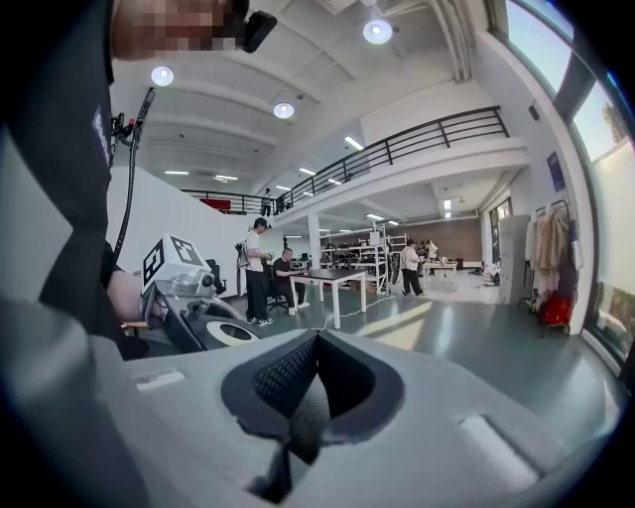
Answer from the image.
What depth would a depth sensor at the camera report for the spot at pixel (348, 295)? Tell me briefly.
11.2 feet.

What distance is the spot at pixel (225, 135) from the camera at? Tell me briefly.
13.7 feet, roughly.

Estimate the extra distance from the camera to the spot at pixel (303, 151) compared with the spot at pixel (407, 169). Tell me briefly.
Roughly 7.1 feet.

What distance is there between the spot at pixel (301, 118) and the spot at pixel (362, 333)? Tell me briefly.
approx 21.4 feet

Estimate the distance from the camera to the spot at pixel (301, 118). Tell me briefly.
Estimated at 14.1 feet.

distance camera the spot at pixel (362, 333)
Tell me briefly.
About 5.7 feet from the camera.

What's the distance from my viewpoint to the spot at pixel (322, 298)? Answer in a sentence.
That's 10.6 feet.

Determine the distance from the spot at pixel (322, 298) to the spot at pixel (348, 295). Answer in a sentence.
They're about 2.1 feet apart.

